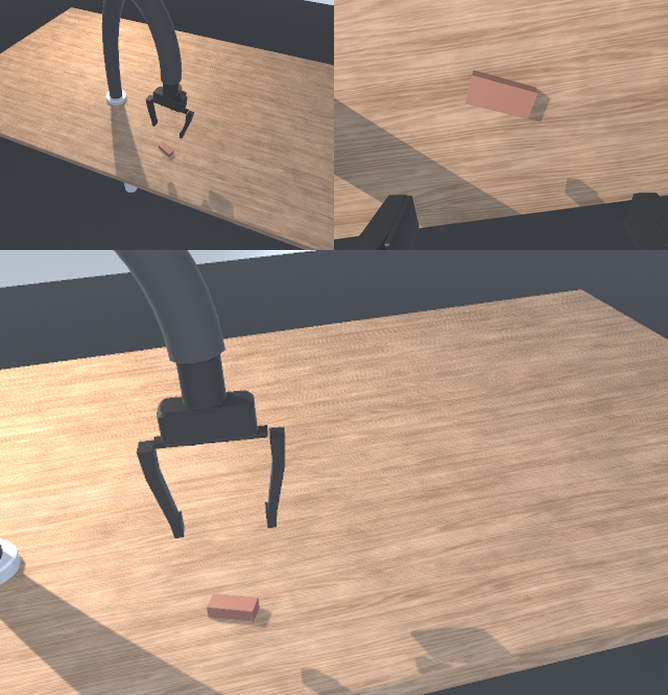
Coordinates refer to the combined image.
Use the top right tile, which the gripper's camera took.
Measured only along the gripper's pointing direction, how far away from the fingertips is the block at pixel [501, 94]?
0.112 m.
